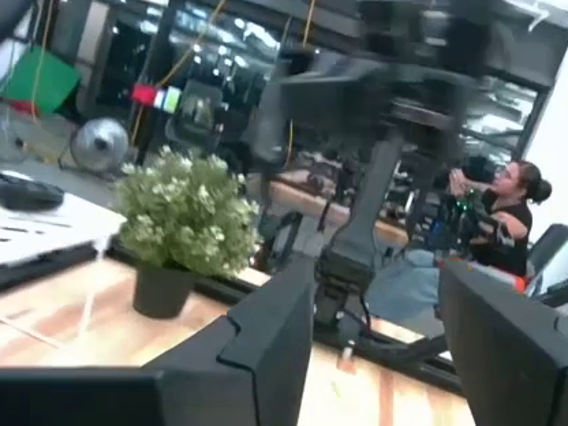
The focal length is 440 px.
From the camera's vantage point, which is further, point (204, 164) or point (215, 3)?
point (215, 3)

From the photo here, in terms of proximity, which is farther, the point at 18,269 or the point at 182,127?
the point at 182,127

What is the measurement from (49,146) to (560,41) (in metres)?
4.816

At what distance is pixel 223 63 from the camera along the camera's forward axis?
177.53 inches

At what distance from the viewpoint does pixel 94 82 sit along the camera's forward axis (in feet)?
15.603

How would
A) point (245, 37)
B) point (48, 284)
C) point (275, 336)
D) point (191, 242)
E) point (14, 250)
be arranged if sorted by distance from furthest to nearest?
point (245, 37)
point (48, 284)
point (191, 242)
point (14, 250)
point (275, 336)

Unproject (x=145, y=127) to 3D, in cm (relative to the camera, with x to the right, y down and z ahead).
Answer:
(-136.1, -85.3, 458.5)

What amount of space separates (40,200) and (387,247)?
164.9cm

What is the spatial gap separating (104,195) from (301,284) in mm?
3989

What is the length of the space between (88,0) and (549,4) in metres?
4.503

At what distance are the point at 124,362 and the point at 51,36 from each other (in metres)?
5.168

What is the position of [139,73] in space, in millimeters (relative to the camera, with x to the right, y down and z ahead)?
(-1447, -1427, 4673)

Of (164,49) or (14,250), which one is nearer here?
(14,250)

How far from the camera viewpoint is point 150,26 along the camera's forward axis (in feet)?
15.092

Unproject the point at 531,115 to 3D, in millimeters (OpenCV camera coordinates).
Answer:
(2385, -942, 3975)

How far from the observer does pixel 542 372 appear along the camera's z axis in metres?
0.057

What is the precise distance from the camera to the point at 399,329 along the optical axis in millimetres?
797

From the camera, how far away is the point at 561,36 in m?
3.833

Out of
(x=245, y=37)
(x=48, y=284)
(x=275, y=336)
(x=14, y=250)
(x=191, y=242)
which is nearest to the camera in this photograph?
(x=275, y=336)

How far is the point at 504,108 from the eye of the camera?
13.369ft

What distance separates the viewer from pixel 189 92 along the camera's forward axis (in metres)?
4.575

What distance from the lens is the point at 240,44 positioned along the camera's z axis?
4465 mm

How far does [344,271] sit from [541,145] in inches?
158.23
